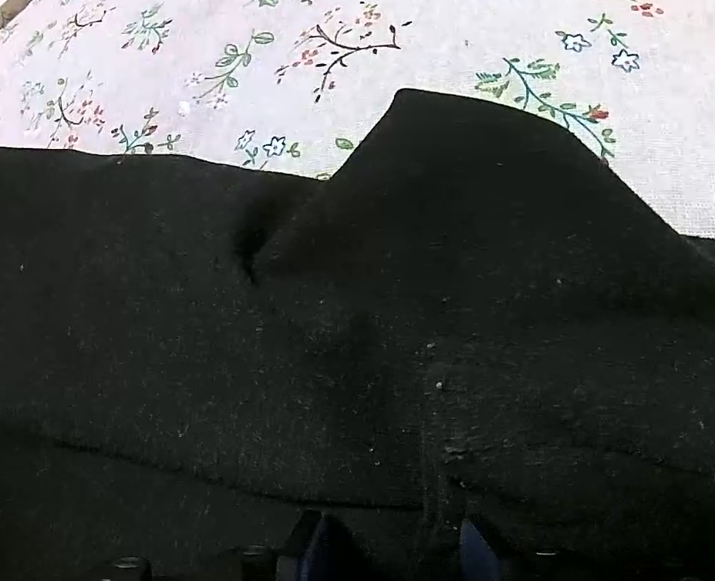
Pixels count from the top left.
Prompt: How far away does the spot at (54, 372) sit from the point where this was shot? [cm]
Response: 17.2 centimetres

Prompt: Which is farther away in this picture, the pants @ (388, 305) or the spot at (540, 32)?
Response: the spot at (540, 32)

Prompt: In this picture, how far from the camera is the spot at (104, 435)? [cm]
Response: 16.1 centimetres

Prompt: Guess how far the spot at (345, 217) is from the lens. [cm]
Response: 16.3 centimetres

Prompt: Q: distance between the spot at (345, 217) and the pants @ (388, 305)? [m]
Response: 0.029 metres

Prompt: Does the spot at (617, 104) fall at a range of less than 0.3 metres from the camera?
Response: yes

